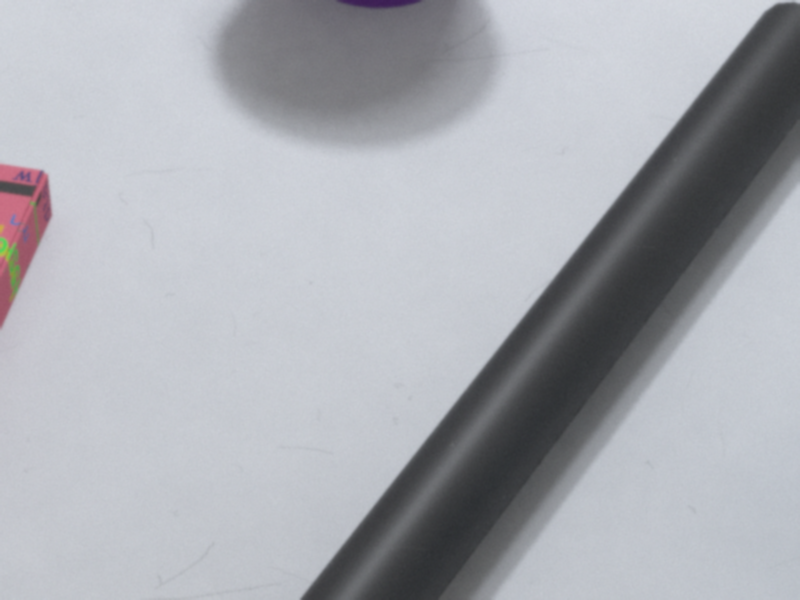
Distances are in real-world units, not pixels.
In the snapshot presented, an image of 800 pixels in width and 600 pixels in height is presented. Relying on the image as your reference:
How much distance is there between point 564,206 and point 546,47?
0.065 metres

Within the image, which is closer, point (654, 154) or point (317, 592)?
point (317, 592)

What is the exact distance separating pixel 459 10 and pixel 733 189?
0.381 feet

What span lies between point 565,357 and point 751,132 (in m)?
0.098

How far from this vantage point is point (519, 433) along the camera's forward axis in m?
0.776

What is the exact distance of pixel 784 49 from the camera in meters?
0.871

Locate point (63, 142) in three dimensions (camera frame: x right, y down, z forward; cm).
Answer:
(-9.0, -4.2, 88.4)

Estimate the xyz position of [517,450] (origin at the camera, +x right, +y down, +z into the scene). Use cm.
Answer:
(2.8, 3.5, 77.4)

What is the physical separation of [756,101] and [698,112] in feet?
0.052

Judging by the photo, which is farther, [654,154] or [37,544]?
[654,154]

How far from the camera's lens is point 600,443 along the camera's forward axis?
0.804 metres

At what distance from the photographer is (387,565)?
74.3 centimetres

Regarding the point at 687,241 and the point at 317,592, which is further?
the point at 687,241

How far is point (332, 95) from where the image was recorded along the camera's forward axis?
89.7cm

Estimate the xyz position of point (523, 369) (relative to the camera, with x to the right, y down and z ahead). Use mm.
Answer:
(29, 17, 786)

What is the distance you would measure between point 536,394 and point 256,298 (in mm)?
93

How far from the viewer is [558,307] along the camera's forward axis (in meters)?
0.801

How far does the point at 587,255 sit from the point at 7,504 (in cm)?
15.5

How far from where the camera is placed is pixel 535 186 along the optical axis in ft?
2.856

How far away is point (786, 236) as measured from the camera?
2.810 ft

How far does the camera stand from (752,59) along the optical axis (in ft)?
2.848
